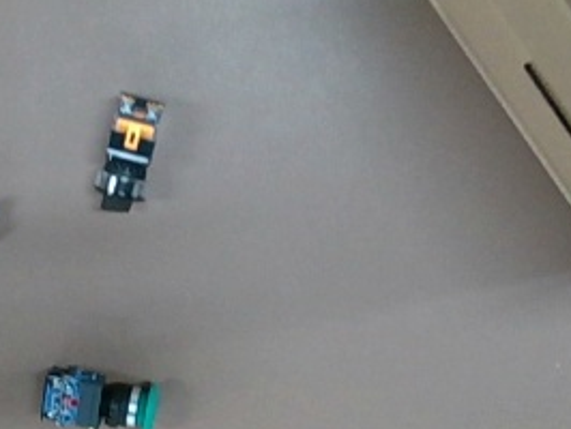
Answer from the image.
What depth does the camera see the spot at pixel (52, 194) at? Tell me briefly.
55.8 cm or so.
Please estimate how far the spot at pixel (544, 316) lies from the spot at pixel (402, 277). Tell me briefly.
Somewhere around 10.6 cm.
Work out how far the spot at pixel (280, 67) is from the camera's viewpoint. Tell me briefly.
Close to 56.6 cm.
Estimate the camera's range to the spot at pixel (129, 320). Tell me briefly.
Somewhere near 57.4 cm.
